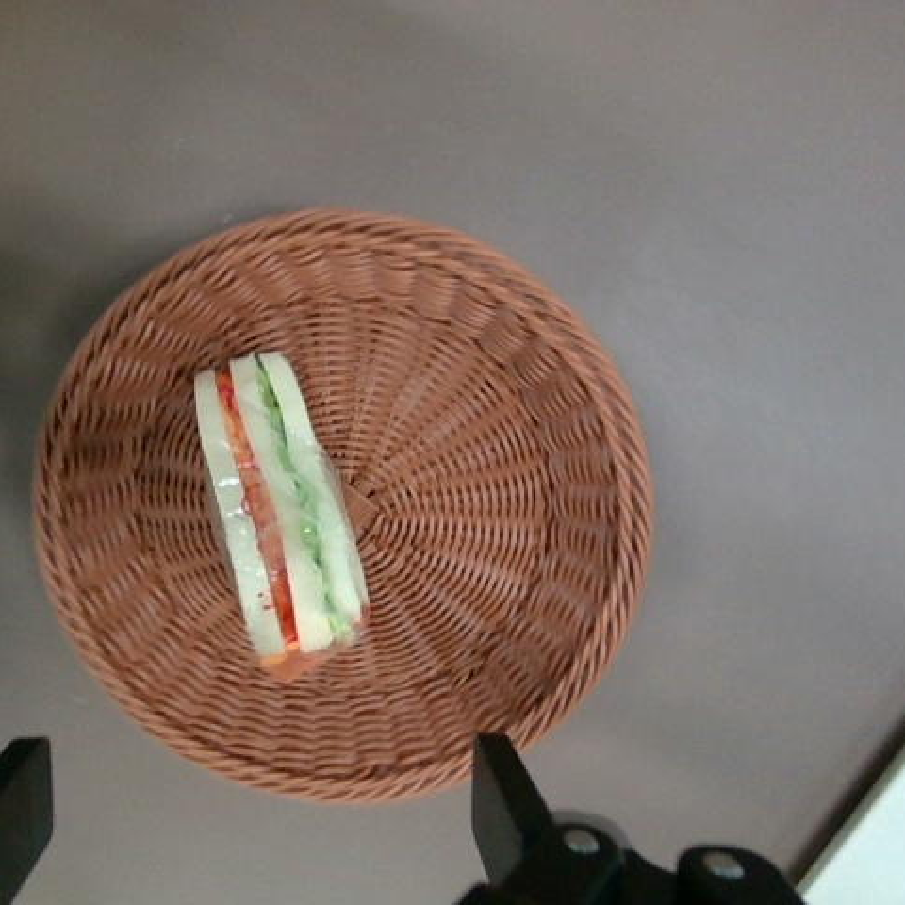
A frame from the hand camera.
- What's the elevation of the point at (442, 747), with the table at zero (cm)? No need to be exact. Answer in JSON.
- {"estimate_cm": 5}
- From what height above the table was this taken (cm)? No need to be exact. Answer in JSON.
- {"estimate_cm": 38}
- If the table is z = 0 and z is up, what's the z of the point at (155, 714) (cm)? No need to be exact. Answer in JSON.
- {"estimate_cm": 5}
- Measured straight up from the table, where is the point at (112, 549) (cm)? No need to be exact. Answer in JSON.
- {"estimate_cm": 3}
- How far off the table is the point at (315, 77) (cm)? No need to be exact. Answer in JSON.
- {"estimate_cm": 0}
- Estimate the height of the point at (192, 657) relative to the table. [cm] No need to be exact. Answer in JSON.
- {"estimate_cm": 2}
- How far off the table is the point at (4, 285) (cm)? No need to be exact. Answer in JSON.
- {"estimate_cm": 0}
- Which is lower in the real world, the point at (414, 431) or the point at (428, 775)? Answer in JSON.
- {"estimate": "point at (414, 431)"}
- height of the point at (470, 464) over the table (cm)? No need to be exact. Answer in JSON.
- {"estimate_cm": 2}
